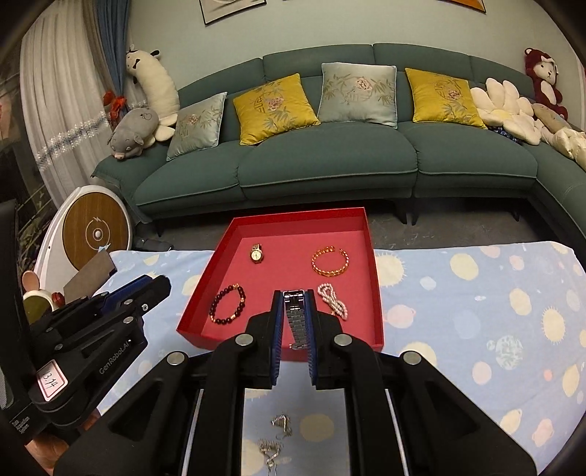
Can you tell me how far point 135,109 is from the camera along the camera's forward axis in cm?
102.2

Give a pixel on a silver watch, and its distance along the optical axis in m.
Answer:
(297, 319), 0.122 m

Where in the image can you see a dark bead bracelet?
(227, 306)

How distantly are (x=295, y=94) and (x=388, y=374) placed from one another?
128.3 centimetres

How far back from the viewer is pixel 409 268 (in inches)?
11.84

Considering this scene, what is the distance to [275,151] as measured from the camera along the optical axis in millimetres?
884

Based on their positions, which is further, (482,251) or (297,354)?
(482,251)

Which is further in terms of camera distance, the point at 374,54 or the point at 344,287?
the point at 374,54

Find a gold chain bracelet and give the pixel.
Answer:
(330, 262)

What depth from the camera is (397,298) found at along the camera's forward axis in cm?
27.0

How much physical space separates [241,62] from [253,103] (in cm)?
52.5

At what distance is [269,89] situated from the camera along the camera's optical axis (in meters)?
1.056

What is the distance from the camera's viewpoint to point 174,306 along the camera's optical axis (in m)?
0.333

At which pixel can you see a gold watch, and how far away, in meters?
(256, 253), 0.376 meters

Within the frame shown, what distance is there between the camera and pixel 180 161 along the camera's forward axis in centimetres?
108.4

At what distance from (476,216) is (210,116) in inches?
62.04

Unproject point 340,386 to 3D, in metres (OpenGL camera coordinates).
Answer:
(0.017, -0.054, -0.067)

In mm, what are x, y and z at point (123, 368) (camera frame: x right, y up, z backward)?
(-82, -63, -72)

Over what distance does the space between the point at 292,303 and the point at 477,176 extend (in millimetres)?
913

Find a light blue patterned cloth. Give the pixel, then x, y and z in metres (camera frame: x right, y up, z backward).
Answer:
[476,293], at (0.260, -0.080, -0.235)

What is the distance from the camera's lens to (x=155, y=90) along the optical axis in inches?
49.27

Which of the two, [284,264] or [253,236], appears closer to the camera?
[284,264]
